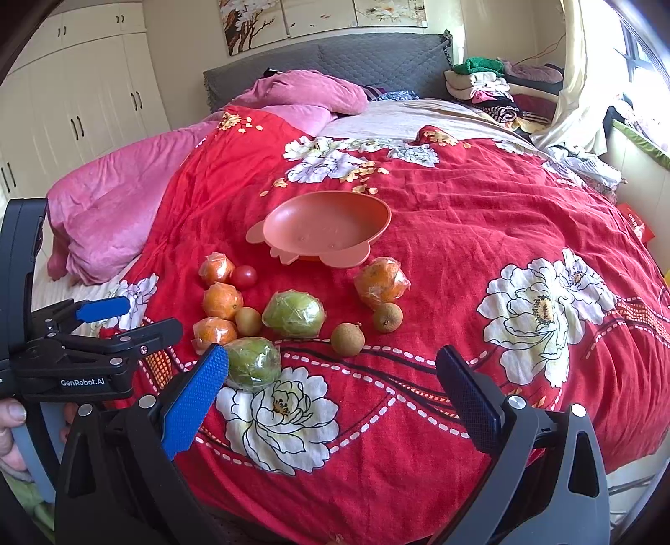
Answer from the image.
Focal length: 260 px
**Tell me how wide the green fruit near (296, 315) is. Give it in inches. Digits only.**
1.8

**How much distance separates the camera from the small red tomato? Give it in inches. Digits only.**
10.2

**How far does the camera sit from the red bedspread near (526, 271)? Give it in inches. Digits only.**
7.7

